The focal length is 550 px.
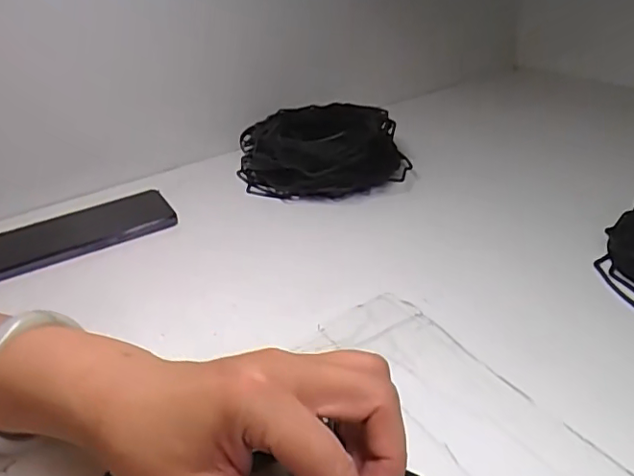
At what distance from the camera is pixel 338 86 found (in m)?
0.53

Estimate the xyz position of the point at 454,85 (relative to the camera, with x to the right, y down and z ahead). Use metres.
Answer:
(0.185, -0.204, 0.738)

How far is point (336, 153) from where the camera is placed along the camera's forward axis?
52.3 cm

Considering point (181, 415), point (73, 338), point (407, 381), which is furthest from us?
point (407, 381)

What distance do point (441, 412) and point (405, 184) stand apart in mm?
263

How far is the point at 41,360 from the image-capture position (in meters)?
0.25

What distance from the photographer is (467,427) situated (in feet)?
0.91

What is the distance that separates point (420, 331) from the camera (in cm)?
34.8

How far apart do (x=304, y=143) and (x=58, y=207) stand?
0.25 m

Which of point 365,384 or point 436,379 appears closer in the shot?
point 365,384

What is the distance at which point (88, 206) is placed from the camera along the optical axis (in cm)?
53.2

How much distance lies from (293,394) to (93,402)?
8.4cm

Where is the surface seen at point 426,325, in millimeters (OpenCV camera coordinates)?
(70, 56, 351)

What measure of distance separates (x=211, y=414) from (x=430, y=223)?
0.43 metres

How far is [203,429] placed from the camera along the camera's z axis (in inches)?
7.93

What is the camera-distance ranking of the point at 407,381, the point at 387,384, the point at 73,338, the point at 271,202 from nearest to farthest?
the point at 387,384, the point at 73,338, the point at 407,381, the point at 271,202

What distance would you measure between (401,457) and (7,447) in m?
0.19

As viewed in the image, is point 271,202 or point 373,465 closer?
point 373,465

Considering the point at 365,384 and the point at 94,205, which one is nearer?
the point at 365,384

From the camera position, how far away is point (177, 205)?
1.638 ft

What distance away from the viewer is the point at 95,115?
547mm

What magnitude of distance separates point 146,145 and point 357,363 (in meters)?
0.40

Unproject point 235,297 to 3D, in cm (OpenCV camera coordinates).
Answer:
(-7.4, 5.5, 50.5)
